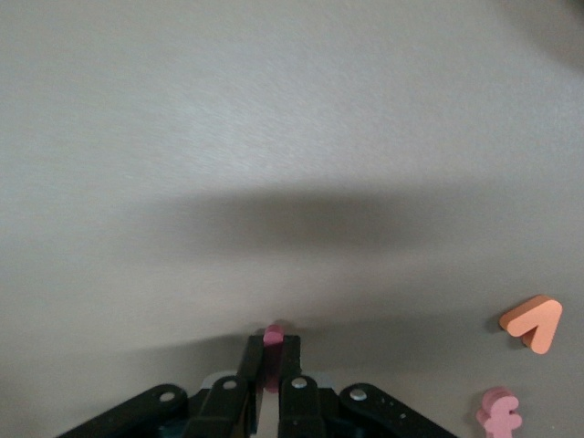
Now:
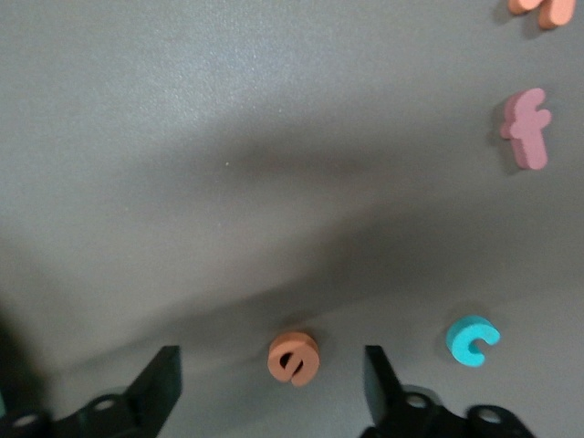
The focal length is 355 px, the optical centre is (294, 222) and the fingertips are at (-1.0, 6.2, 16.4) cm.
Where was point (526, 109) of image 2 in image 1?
[500, 410]
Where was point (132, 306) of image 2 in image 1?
out of view
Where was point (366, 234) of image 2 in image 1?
out of view
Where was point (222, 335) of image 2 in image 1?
out of view
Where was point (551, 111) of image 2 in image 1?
[523, 417]
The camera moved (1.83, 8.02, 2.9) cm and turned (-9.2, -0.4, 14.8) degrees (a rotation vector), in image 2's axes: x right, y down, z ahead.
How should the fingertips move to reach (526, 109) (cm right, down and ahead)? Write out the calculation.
In image 1: (500, 410)
Lens distortion: small
With the camera's turn undone = (500, 410) rotated by (9.2, 0.4, -14.8) degrees = (524, 289)
Disparity in y = 289 - 109 = 180 px
Pixels from centre = 289 - 222 = 67 px
Depth = (focal length · move down - pixels from centre · move ahead) / disparity = (355 · 8.02 - 67 · 2.9) / 180 = (2847.1 - 194.3) / 180 = 2652.8 / 180 = 14.7 cm
Right of the camera ≈ 9.7 cm
Down from the camera ≈ -4.8 cm
From the fingertips = (right, down, depth) - fingertips = (9.7, -4.8, 14.7) - (-1.0, 6.2, 16.4) = (10.7, -11.0, -1.7) cm
Between the fingers? no
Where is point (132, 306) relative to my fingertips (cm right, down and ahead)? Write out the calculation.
In image 1: out of view, so can't triangulate
Depth by eye ≈ 16.8 cm
Right of the camera = (x - centre x) · depth / focal length = (132 - 294) · 16.8 / 355 = -7.7 cm
Down from the camera = (y - centre y) · depth / focal length = (306 - 222) · 16.8 / 355 = 4.0 cm
From the fingertips = (right, down, depth) - fingertips = (-7.7, 4.0, 16.8) - (-1.0, 6.2, 16.4) = (-6.7, -2.2, 0.4) cm
Between the fingers? no
